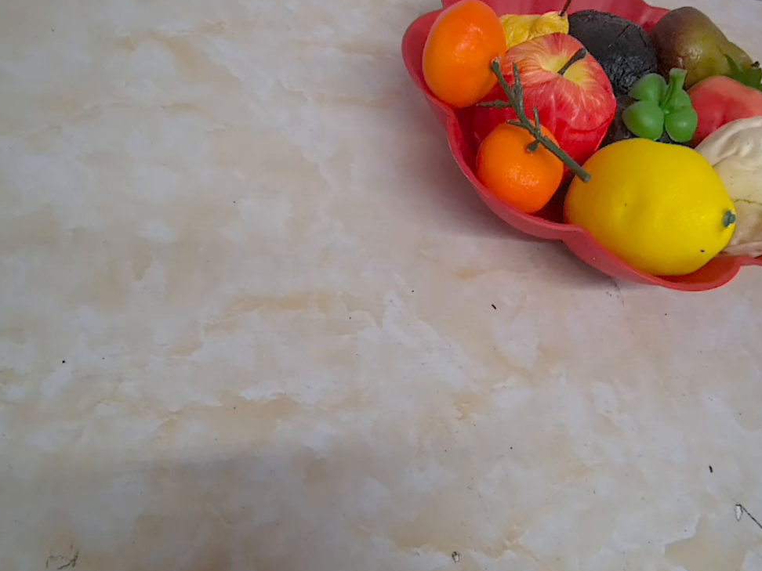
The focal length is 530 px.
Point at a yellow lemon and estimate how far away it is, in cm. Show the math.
Pixel: (648, 207)
Edges: (589, 158), (722, 249)
Size in pixels = sqrt((722 - 589)^2 + (249 - 158)^2) = 161 px
Real size ≈ 7.3 cm
Depth = focal length * real size / size in pixels = 530 * 7.3 / 161 = 24.0 cm
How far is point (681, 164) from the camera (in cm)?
23.9
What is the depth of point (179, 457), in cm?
20.5
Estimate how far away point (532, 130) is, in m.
0.24
